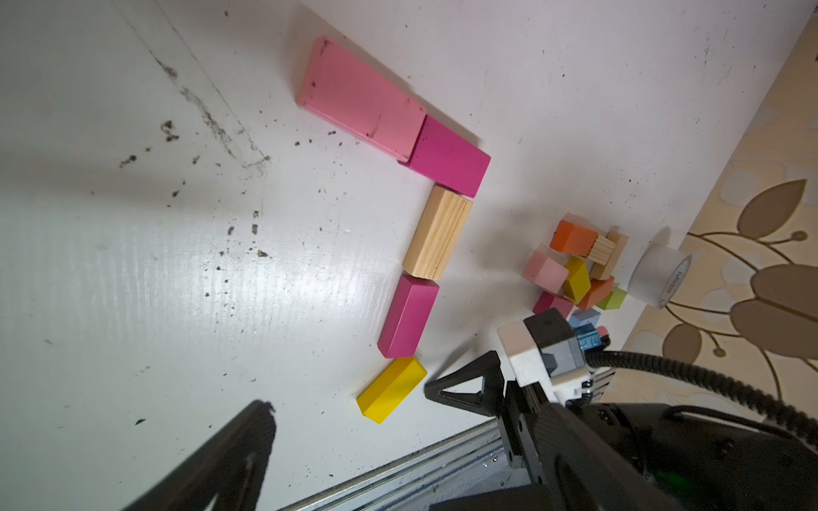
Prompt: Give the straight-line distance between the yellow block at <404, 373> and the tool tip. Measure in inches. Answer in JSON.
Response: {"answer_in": 5.8}

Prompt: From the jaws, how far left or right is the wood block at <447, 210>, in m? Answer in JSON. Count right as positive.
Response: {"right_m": 0.027}

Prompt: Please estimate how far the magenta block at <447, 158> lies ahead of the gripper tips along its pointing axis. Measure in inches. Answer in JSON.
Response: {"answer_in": 4.6}

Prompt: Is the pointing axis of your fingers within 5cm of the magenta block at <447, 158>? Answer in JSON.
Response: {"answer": false}

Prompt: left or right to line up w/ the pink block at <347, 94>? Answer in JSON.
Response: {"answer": "left"}

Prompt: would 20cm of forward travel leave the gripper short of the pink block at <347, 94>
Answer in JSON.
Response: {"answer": false}

